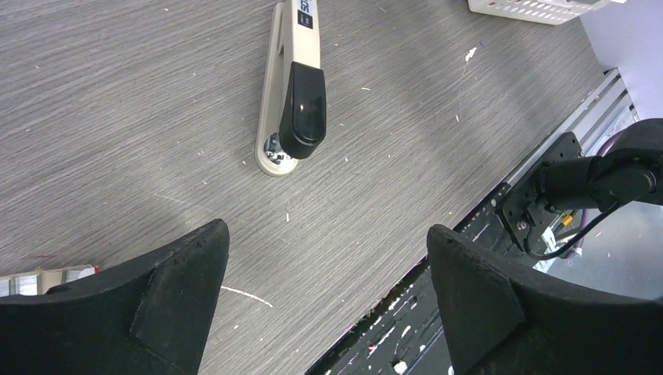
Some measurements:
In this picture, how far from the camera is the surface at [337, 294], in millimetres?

298 mm

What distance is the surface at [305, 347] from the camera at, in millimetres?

280 mm

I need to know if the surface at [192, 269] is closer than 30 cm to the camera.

Yep

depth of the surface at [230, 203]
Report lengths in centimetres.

26.5 cm

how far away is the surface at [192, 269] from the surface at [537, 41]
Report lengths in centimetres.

55.4 cm

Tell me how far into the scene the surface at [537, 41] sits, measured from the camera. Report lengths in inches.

18.8 in

